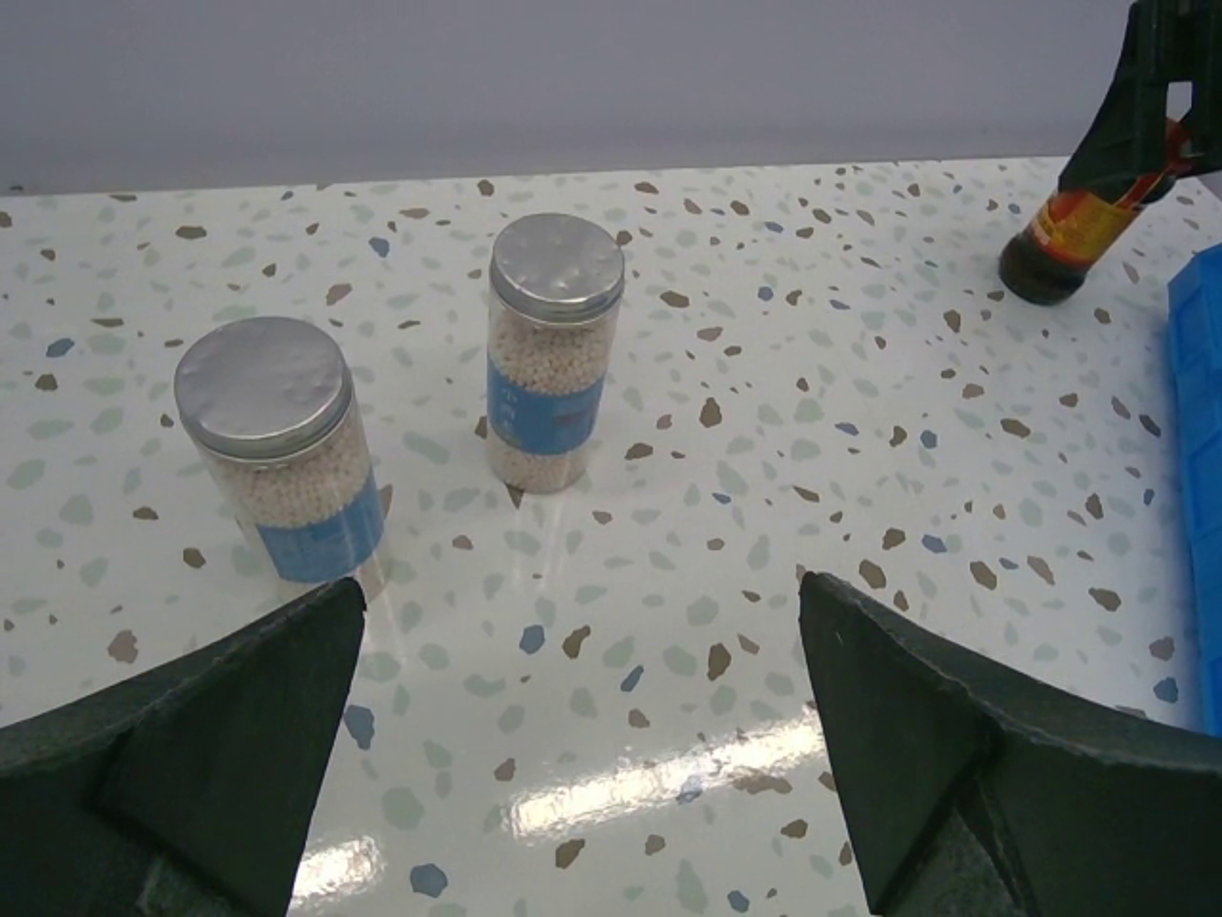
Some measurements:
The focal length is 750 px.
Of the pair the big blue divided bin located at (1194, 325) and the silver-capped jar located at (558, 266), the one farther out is the big blue divided bin.
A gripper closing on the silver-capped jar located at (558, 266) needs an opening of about 6 cm.
